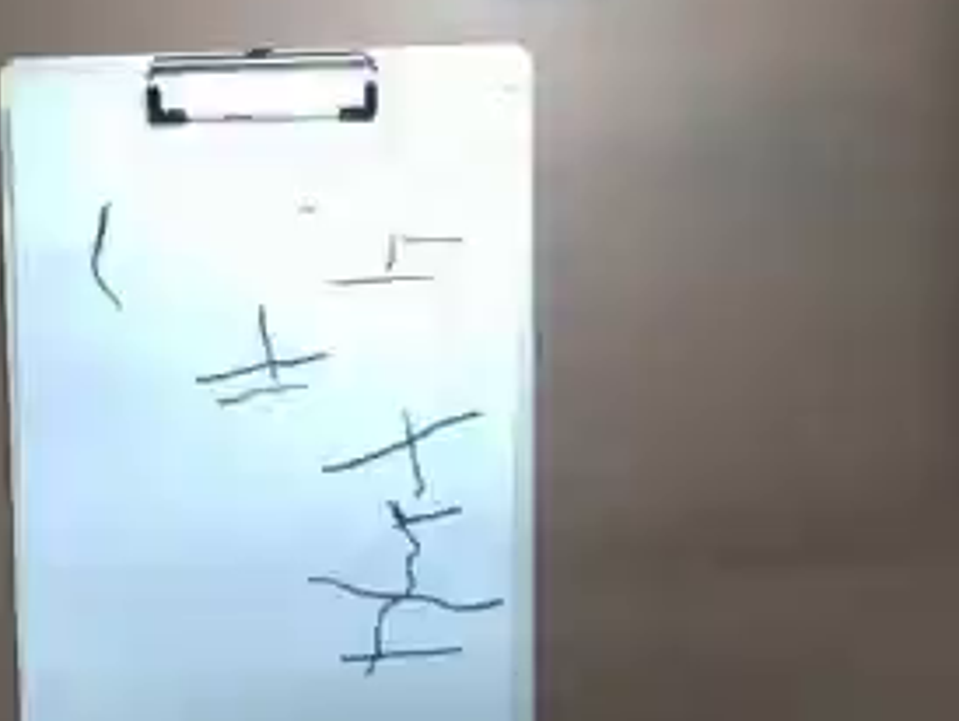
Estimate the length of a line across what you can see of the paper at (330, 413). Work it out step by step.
Actual span ~ 21.9 cm
Edge pixels: (12, 413), (530, 413)
Span in pixels = 530 - 12 = 518 px
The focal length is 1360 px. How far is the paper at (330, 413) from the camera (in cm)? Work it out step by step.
Depth = focal length * actual span / span in pixels = 1360 * 21.9 / 518 = 57.5 cm
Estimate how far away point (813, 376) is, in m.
0.552
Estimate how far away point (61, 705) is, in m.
0.589
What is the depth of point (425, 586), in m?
0.571
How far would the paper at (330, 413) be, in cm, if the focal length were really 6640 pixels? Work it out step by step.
Depth = focal length * actual span / span in pixels = 6640 * 21.9 / 518 = 280.7 cm
